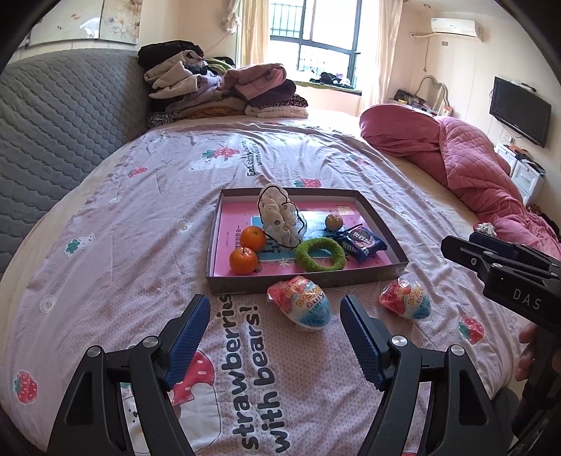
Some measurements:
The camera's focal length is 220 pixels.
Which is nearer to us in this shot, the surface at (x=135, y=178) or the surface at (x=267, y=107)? the surface at (x=135, y=178)
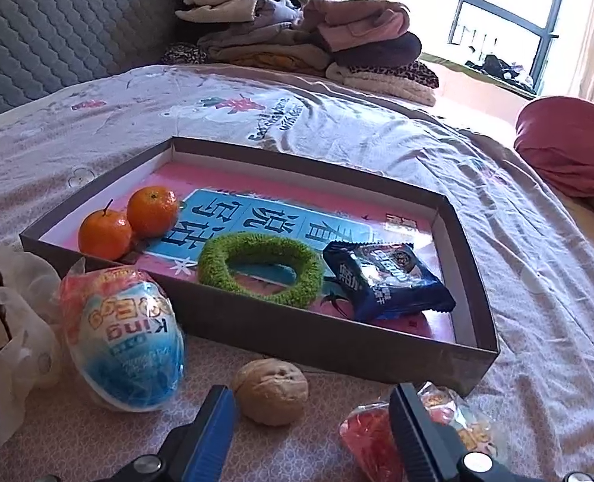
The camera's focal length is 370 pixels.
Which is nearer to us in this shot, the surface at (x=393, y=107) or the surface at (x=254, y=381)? the surface at (x=254, y=381)
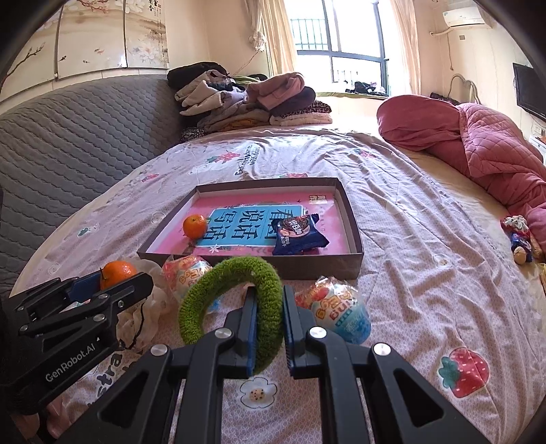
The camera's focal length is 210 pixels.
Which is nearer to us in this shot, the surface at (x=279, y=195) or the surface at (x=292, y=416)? the surface at (x=292, y=416)
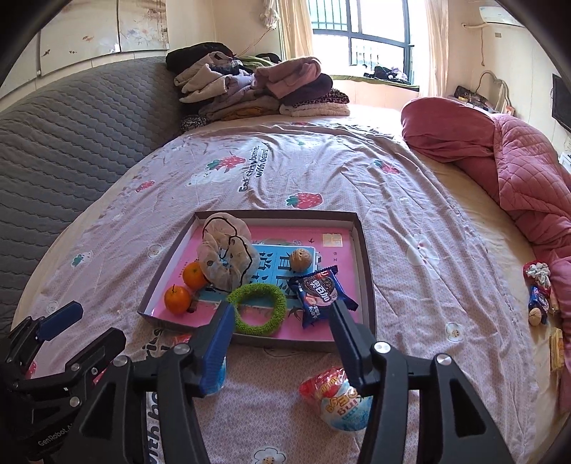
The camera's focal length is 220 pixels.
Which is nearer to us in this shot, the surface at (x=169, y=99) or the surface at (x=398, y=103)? the surface at (x=169, y=99)
